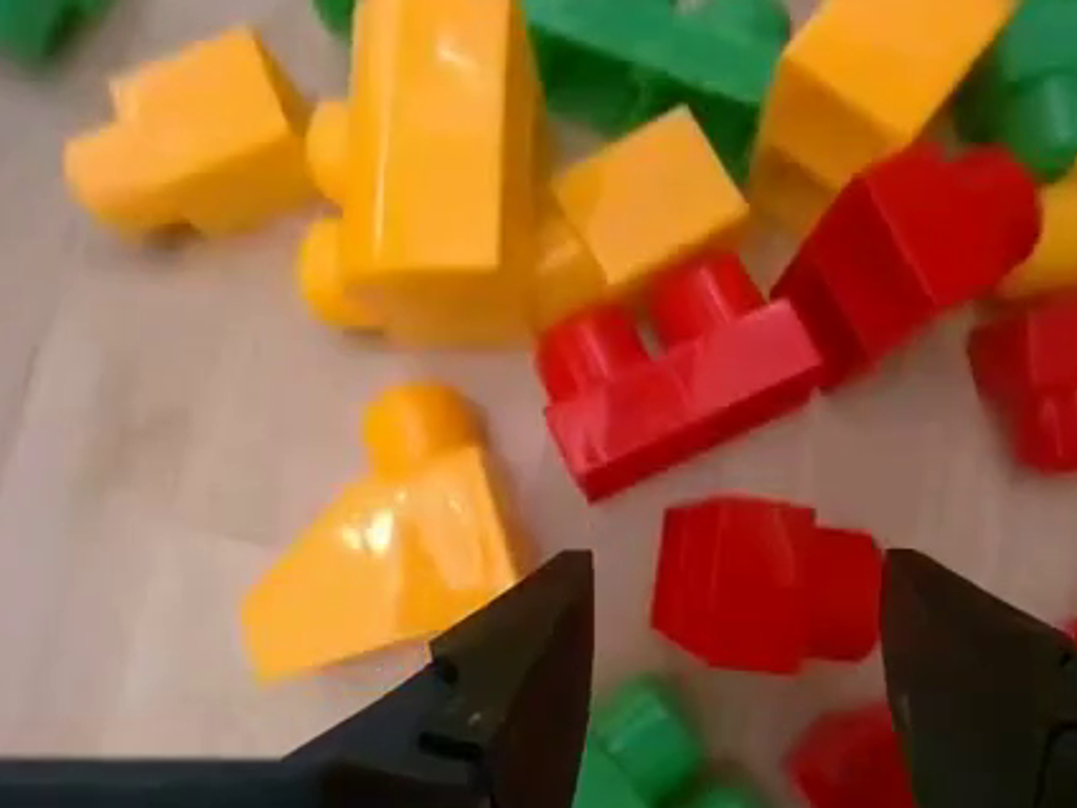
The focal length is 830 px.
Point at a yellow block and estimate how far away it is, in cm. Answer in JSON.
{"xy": [405, 560], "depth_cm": 18.0}
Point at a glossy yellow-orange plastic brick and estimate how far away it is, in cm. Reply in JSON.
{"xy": [196, 161], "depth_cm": 19.5}
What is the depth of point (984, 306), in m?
0.217
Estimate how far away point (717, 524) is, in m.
0.158
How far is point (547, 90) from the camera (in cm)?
21.7
